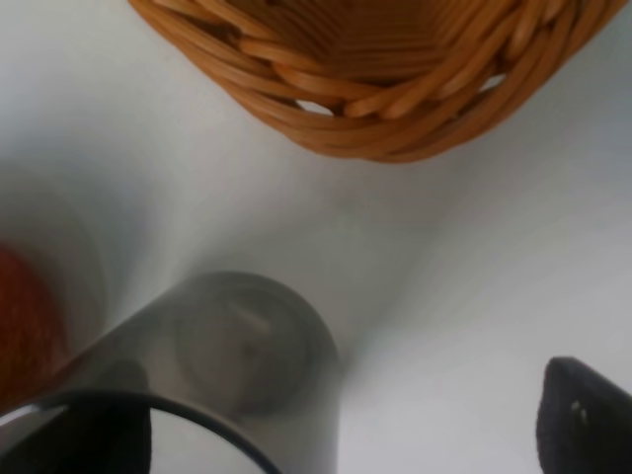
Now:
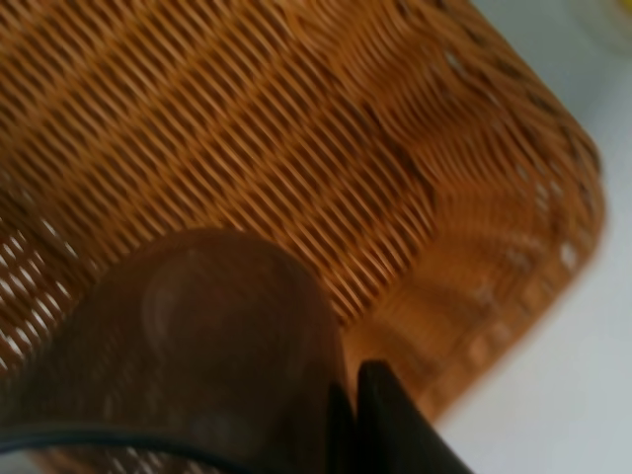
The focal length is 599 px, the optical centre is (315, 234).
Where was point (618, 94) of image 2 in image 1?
out of view
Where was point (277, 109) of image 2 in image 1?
out of view
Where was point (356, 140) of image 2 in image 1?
out of view
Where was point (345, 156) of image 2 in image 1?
out of view
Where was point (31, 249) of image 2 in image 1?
out of view
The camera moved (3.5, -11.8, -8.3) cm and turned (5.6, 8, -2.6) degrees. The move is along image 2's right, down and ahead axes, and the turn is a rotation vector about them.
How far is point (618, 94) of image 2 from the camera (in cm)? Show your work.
Match in image 1: out of view, so can't triangulate
Estimated depth ≈ 24.9 cm
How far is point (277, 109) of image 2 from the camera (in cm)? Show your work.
Match in image 1: out of view, so can't triangulate
Estimated depth ≈ 23.2 cm
